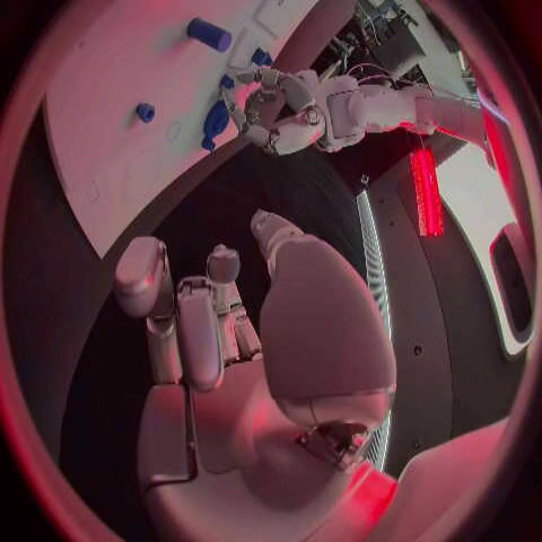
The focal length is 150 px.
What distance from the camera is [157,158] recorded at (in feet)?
0.492

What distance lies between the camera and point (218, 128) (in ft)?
0.703

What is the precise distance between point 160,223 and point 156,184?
0.105 meters

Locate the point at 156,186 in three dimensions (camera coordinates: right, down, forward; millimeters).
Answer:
(-171, -105, 186)

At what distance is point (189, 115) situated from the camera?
0.486 ft

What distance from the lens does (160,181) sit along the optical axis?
18.8 cm

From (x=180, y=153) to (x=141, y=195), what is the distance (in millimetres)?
80

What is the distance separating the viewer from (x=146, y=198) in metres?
0.176

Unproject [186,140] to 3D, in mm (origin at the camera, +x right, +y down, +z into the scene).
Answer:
(-124, -162, 183)

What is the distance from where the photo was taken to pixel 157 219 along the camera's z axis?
0.837 feet

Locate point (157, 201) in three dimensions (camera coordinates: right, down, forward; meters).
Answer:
(-0.209, -0.107, 0.236)

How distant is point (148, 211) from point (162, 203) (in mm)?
36

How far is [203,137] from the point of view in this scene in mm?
220

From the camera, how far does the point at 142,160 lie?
12.7cm

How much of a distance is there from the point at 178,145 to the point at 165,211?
13.7 centimetres

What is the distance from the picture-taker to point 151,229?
0.251m
